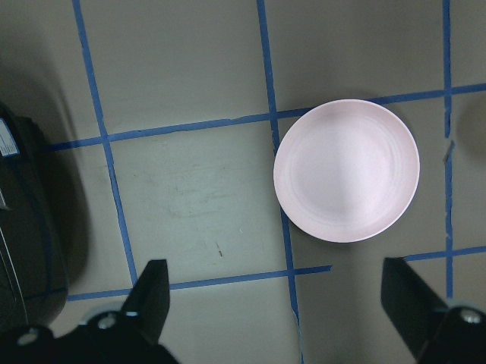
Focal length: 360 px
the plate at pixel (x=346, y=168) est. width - 19.7 centimetres.
